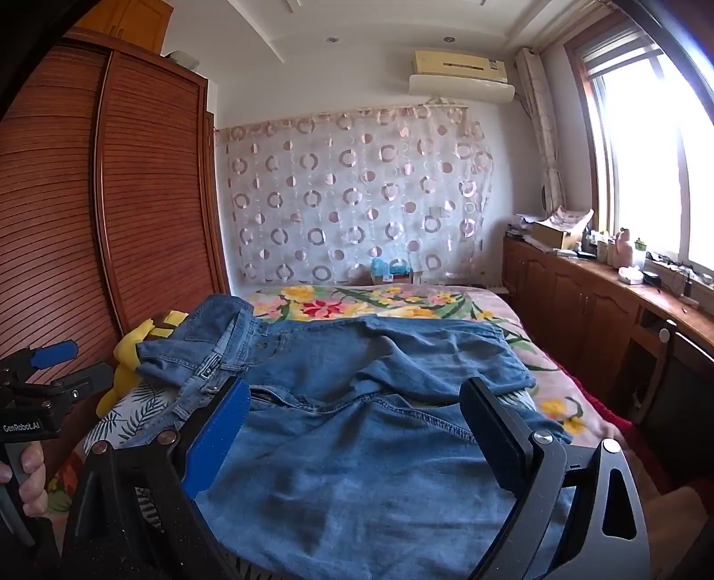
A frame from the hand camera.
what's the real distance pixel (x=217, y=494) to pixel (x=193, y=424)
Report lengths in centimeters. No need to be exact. 17 centimeters
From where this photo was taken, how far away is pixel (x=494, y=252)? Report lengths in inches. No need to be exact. 78 inches from the camera.
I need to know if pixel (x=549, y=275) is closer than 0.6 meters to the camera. no
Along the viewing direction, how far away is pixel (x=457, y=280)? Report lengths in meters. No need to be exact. Approximately 2.07 meters.
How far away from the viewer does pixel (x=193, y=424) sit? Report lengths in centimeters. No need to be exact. I'd estimate 7 centimeters.
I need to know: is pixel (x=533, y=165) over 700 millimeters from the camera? yes
